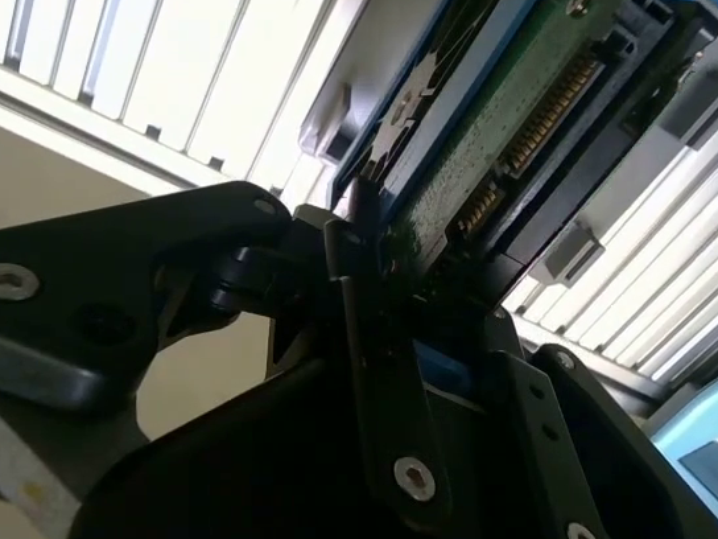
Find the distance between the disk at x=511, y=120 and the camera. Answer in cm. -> 10.6 cm
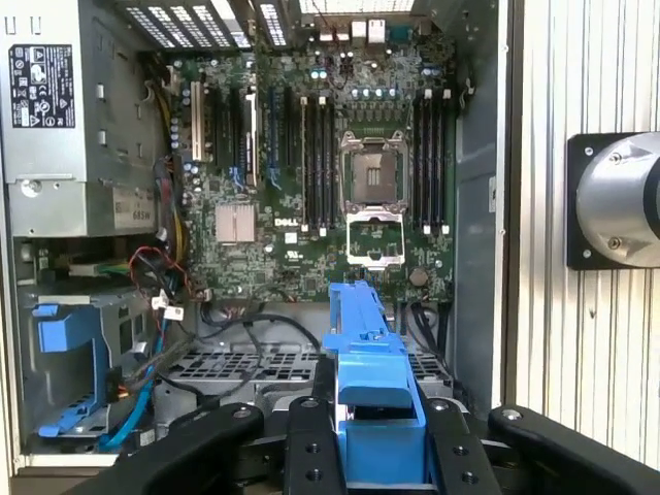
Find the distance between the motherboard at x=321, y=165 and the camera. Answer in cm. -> 46.3 cm
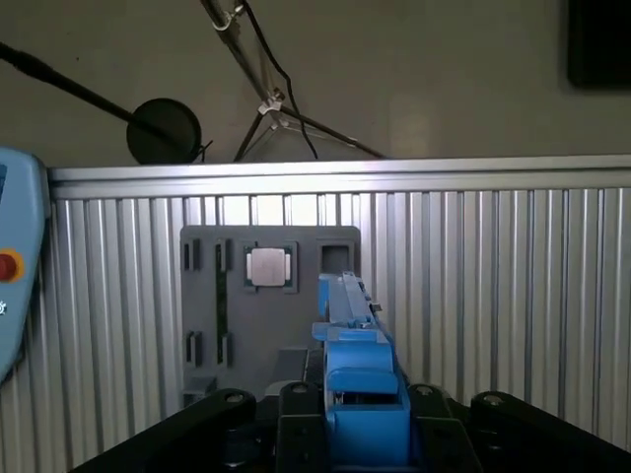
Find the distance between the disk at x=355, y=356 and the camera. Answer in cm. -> 11.5 cm
